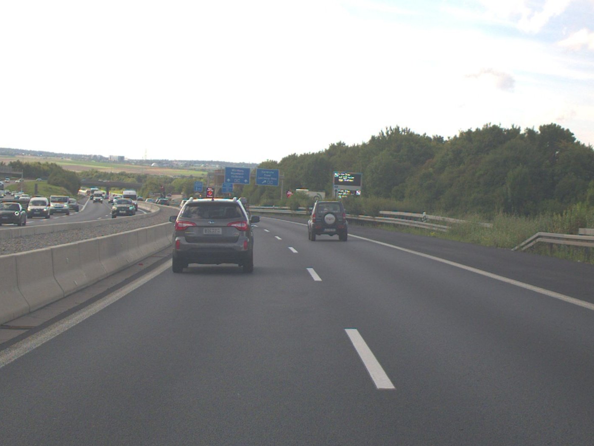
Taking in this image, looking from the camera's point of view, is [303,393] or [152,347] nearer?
[303,393]

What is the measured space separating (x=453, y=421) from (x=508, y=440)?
88 cm

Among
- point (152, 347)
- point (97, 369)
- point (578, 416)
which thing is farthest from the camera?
point (152, 347)

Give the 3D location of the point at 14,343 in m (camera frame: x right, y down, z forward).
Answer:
(-3.19, 1.35, 16.36)

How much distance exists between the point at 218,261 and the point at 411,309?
1080 centimetres

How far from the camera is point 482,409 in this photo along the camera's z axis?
36.4 ft

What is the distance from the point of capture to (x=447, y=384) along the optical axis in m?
12.6

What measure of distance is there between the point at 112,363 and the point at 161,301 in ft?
30.7

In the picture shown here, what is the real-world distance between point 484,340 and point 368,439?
7.32 meters

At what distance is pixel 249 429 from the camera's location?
9952 mm

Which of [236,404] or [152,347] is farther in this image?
[152,347]

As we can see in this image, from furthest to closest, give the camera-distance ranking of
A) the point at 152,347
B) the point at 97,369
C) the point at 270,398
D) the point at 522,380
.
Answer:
the point at 152,347 > the point at 97,369 > the point at 522,380 > the point at 270,398

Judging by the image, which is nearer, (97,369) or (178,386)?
(178,386)

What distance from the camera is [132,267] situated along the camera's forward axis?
3379cm

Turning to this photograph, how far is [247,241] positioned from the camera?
31211 mm

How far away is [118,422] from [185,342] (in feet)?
19.4

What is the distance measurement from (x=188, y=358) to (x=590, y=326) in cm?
641

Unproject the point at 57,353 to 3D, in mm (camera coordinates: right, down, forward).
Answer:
(-2469, 1337, 14935)

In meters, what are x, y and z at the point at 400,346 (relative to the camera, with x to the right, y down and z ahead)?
(1.14, 1.35, 15.99)

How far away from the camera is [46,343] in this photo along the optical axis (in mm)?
16070

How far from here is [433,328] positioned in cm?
1800

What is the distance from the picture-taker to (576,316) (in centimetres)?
2029

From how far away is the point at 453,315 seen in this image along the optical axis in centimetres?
2047
